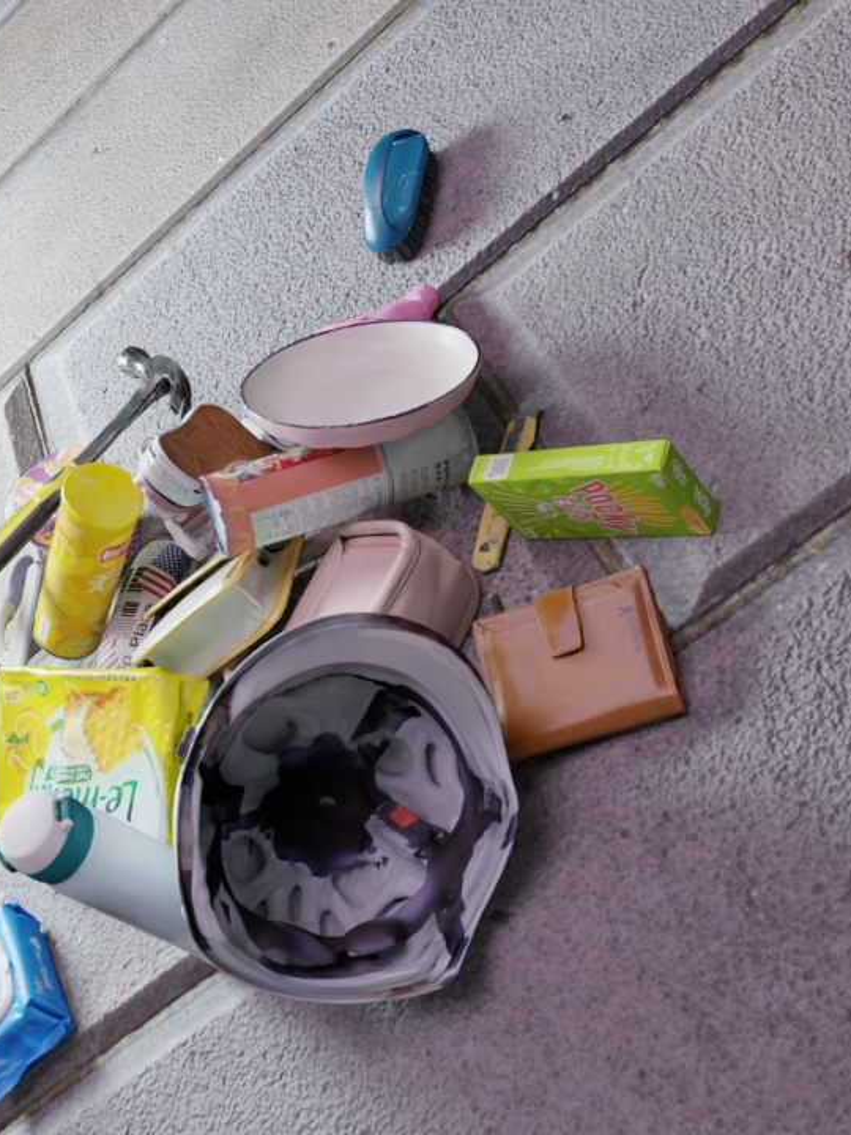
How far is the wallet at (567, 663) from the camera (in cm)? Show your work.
Opposite edges: (491, 697), (670, 641)
Real span parallel to the image plane ≈ 12.9 cm
Span in pixels = √((670 − 491)² + (697 − 641)²) = 188 px
Focal length ≈ 1450 px
Distance = focal length × real span ÷ span in pixels = 1450 × 12.9 ÷ 188 = 99.5 cm
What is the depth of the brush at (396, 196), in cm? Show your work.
Opposite edges: (401, 129), (401, 262)
Real span parallel to the image plane ≈ 12.7 cm
Span in pixels = 262 − 129 = 133 px
Distance = focal length × real span ÷ span in pixels = 1450 × 12.7 ÷ 133 = 138.5 cm
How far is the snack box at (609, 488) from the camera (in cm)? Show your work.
Opposite edges: (478, 495), (705, 487)
Real span parallel to the image plane ≈ 16.3 cm
Span in pixels = √((705 − 478)² + (495 − 487)²) = 227 px
Distance = focal length × real span ÷ span in pixels = 1450 × 16.3 ÷ 227 = 104.1 cm
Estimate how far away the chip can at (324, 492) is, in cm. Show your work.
Opposite edges: (210, 515), (476, 440)
Real span parallel to the image plane ≈ 22.0 cm
Span in pixels = √((476 − 210)² + (515 − 440)²) = 276 px
Distance = focal length × real span ÷ span in pixels = 1450 × 22.0 ÷ 276 = 115.6 cm
